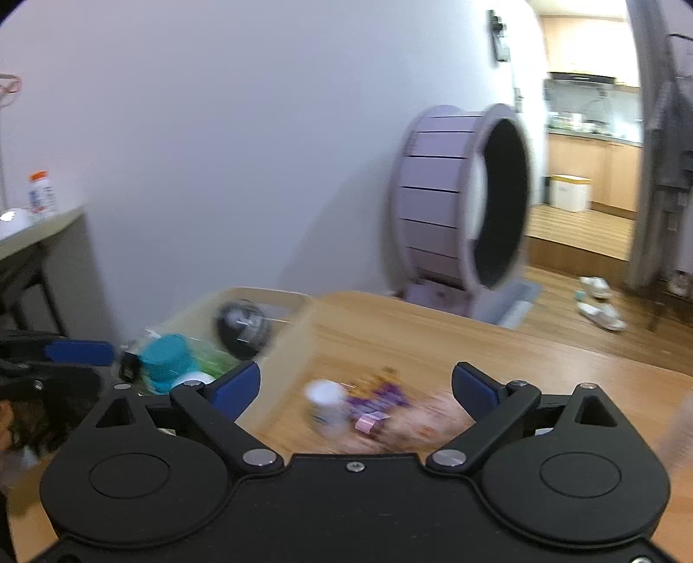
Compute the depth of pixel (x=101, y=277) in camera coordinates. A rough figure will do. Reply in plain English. Pixel (x=101, y=277) has a depth from the camera of 62 cm.
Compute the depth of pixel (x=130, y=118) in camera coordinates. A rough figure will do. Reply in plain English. Pixel (x=130, y=118) has a depth from the camera of 55 cm.
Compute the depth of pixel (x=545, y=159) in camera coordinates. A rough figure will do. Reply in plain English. Pixel (x=545, y=159) has a depth from the camera of 261 cm.
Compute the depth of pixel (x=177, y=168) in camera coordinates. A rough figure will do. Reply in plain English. Pixel (x=177, y=168) has a depth from the camera of 69 cm.
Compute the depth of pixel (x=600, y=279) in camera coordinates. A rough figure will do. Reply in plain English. Pixel (x=600, y=279) has a depth from the camera of 137 cm.
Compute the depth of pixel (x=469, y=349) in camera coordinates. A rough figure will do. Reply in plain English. Pixel (x=469, y=349) has a depth from the camera of 34 cm.
